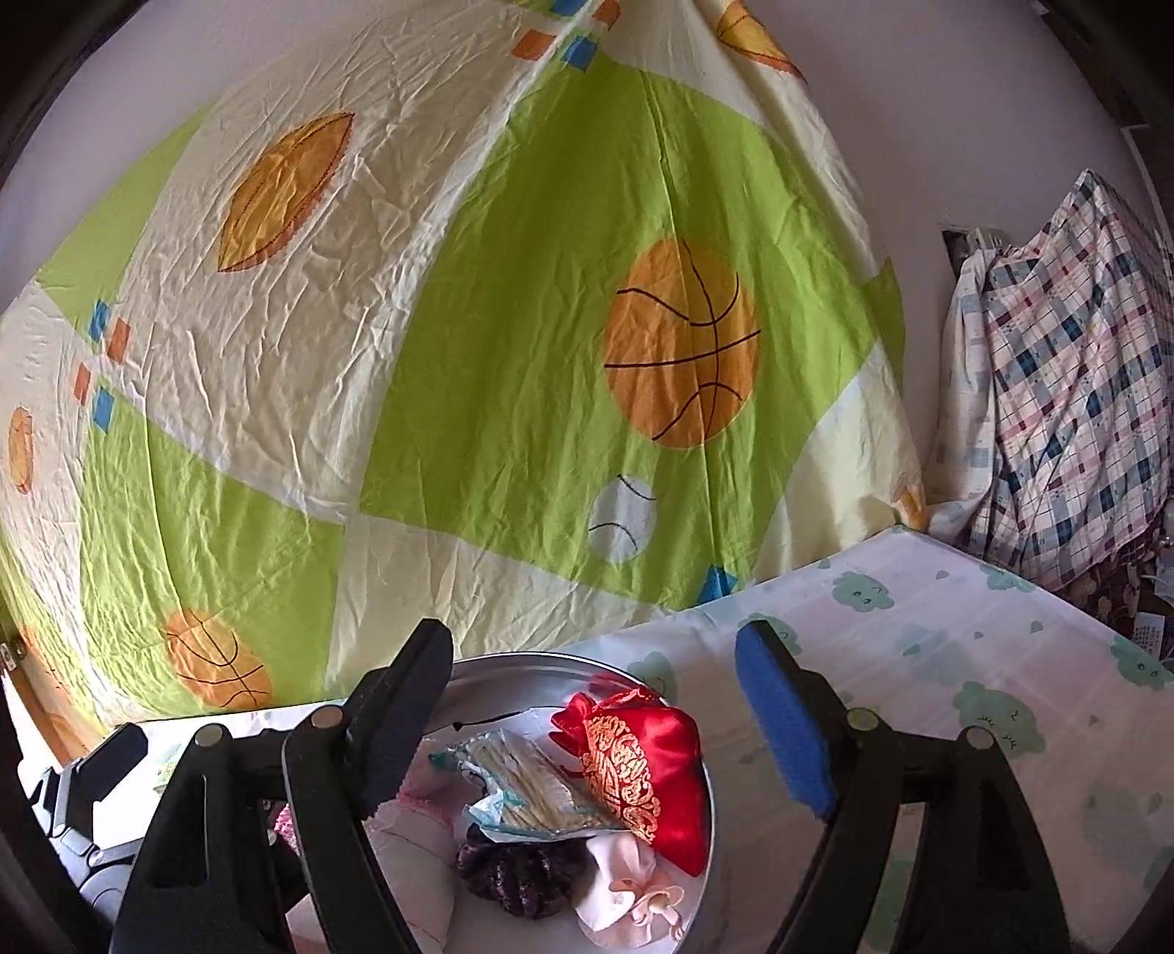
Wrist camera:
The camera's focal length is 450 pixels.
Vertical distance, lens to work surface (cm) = 21.7
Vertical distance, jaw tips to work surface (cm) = 14.7
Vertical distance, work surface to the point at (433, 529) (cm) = 13.6
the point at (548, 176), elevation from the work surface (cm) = 38.2
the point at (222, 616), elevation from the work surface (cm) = 13.0
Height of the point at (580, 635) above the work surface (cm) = 0.0
